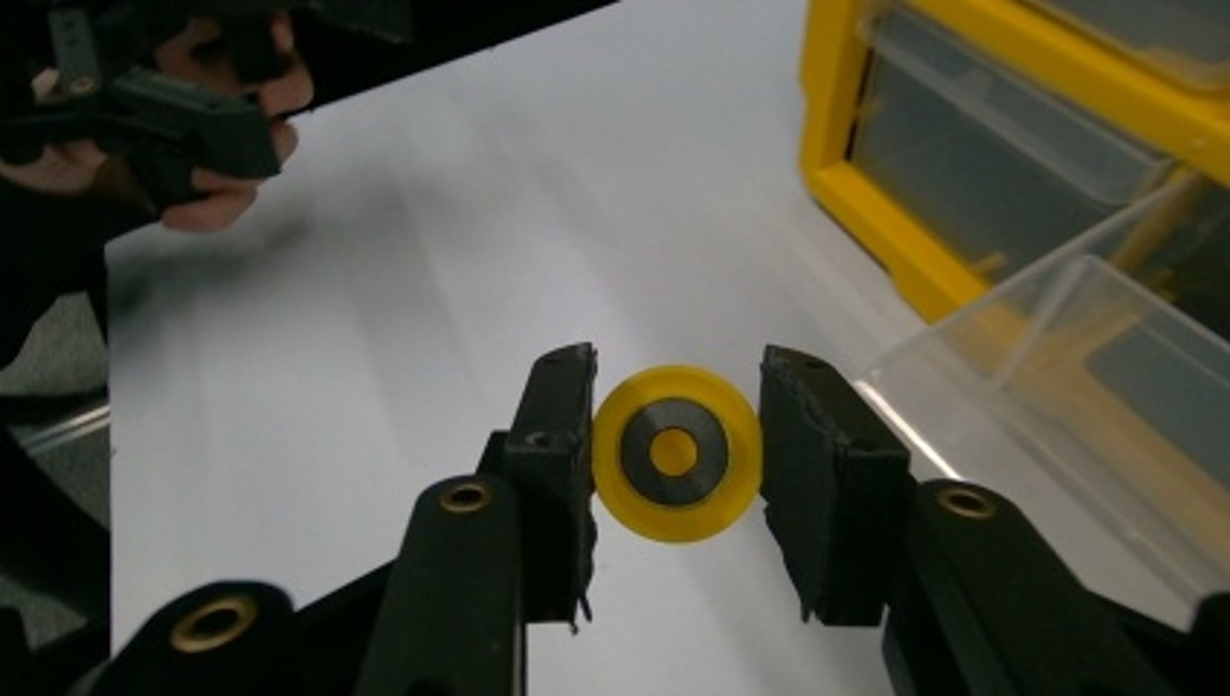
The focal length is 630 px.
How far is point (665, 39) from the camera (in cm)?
41.2
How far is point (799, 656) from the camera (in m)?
0.202
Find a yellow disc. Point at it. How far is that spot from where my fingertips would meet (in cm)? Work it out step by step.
Where the fingertips would meet: pixel (663, 384), depth ≈ 11.2 cm
Yellow disc: pixel (688, 450), depth ≈ 8.9 cm
Forward = object depth − fingertip depth = 8.9 − 11.2 = -2.3 cm
Right of the fingertips ≈ 0.2 cm
Down from the fingertips ≈ 0.8 cm
Distance = √(forward² + right² + down²) = √((-2.3)² + 0.2² + 0.8²) = 2.4 cm
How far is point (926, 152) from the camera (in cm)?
24.8
